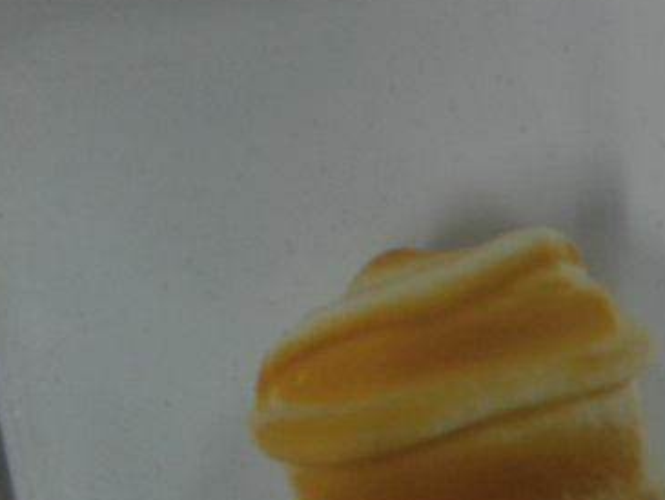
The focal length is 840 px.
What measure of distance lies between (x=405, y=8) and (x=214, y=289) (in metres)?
0.062

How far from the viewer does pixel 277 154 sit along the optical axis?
0.512 ft

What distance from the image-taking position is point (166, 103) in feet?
0.520

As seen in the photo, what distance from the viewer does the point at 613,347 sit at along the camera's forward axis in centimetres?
11.8

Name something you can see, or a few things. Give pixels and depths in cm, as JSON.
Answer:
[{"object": "smooth cream-white rectangular tray", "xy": [159, 157], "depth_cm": 16.0}]

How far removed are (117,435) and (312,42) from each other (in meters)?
0.084

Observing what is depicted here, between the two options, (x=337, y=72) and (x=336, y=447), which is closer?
(x=336, y=447)

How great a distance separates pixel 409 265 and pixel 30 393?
0.087 meters

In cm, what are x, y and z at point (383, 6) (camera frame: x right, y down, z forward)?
(0.9, -4.2, 14.9)

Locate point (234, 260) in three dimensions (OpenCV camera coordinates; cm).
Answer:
(-1.8, 0.2, 16.0)

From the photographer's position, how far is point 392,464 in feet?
0.388

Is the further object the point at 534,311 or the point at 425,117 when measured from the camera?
the point at 425,117

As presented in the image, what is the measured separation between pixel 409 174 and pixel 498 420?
2.08 inches

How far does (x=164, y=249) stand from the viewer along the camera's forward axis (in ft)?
0.532

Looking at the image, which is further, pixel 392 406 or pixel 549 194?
pixel 549 194

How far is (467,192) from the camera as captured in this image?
15.1 cm

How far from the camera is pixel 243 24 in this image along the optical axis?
15.4cm

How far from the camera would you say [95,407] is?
0.555 ft
